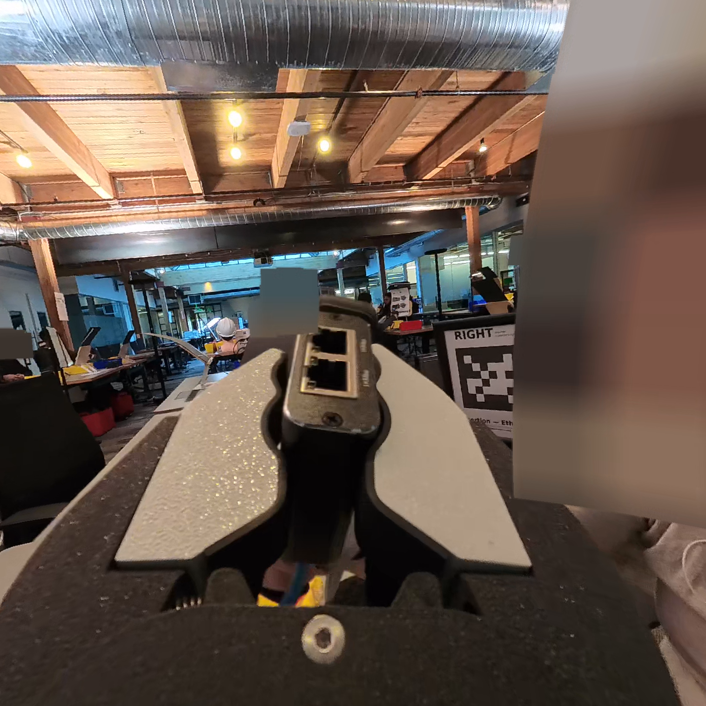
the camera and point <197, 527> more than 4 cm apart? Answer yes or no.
yes
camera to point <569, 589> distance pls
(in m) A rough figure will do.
0.06 m
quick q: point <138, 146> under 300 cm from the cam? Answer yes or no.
no
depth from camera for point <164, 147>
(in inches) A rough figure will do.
190 in
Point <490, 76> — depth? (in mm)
4230 mm
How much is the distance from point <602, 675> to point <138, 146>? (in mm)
5968 mm
